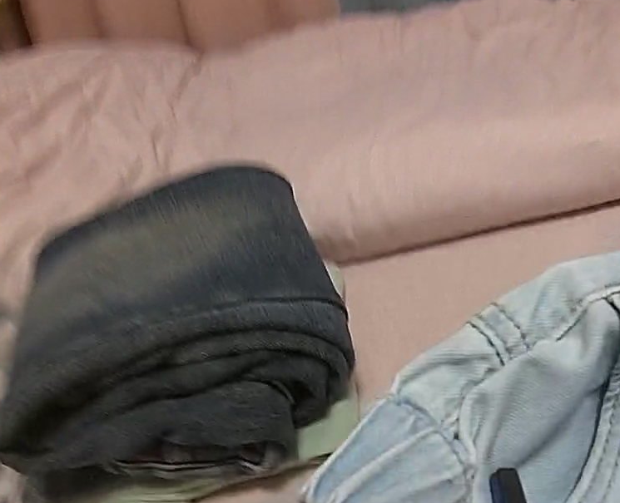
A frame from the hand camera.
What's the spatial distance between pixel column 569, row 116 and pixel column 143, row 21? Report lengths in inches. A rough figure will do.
It's about 34 inches.

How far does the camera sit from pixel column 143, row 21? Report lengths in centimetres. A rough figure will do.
93 centimetres from the camera.

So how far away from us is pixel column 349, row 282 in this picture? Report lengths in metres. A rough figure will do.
0.39 metres from the camera.

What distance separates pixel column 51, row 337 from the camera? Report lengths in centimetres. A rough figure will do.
Looks like 25 centimetres.

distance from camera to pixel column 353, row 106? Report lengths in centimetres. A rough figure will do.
That's 52 centimetres.

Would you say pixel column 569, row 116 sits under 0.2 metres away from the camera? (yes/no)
No.

